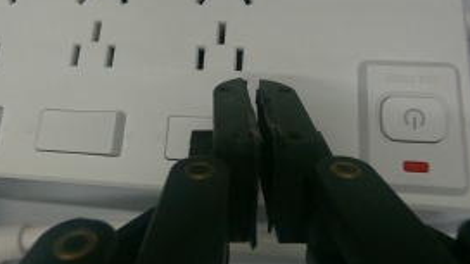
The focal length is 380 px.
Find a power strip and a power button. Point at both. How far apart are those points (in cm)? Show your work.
Power strip: pixel (50, 56), depth ≈ 13.1 cm
Power button: pixel (413, 114), depth ≈ 10.9 cm
Gap across the image ≈ 11.7 cm
Depth gap = 13.1 − 10.9 = 2.2 cm
Distance = √(gap across the image² + depth gap²) = √(11.7² + 2.2²) = 11.9 cm
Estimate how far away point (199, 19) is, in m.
0.128
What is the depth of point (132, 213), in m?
0.136
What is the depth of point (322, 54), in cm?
11.9
